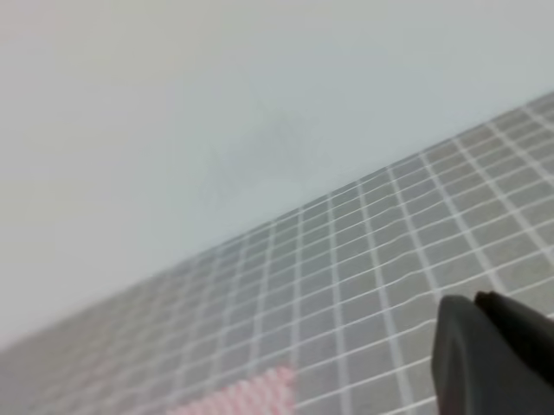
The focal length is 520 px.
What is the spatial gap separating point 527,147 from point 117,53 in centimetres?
52.8

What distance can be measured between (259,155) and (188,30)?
0.19m

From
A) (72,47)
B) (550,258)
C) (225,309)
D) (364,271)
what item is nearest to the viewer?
(550,258)

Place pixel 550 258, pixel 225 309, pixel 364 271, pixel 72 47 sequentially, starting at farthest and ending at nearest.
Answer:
pixel 72 47 > pixel 225 309 > pixel 364 271 > pixel 550 258

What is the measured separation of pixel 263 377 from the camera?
47.6 centimetres

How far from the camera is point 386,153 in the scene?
2.473ft

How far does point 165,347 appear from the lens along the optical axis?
0.62 metres

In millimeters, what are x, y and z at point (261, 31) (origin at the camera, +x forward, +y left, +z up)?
(687, 8, 249)

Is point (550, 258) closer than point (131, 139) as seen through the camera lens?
Yes

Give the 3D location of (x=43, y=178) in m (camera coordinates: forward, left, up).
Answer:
(0.801, 0.338, 0.068)

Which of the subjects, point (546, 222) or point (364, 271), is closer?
point (546, 222)

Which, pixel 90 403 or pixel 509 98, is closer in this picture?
pixel 90 403

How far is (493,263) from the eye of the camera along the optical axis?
45.6 cm

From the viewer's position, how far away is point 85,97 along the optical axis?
741 millimetres

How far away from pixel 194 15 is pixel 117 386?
18.32 inches

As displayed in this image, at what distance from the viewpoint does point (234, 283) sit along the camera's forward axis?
67.5 centimetres

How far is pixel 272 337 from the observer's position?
1.717 ft

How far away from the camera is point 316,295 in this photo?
21.73 inches

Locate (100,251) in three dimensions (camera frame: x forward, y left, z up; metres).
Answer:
(0.846, 0.267, -0.045)

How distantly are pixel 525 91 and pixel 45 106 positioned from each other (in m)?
0.66

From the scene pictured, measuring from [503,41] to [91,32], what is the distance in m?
0.54

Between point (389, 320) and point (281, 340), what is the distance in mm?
110

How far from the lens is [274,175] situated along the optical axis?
2.546 feet
